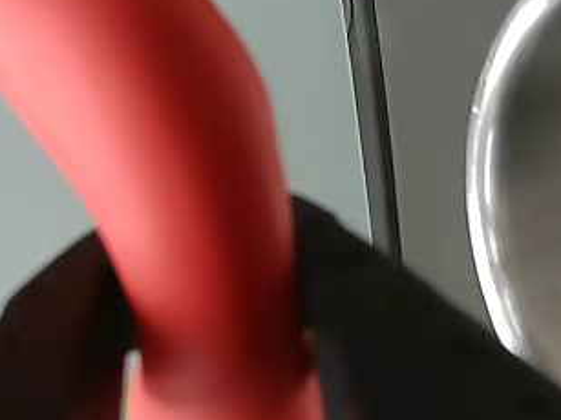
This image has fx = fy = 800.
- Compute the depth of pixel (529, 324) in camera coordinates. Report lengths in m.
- 0.31 m
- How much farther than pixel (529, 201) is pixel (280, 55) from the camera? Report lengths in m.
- 0.22 m
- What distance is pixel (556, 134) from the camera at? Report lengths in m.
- 0.31 m
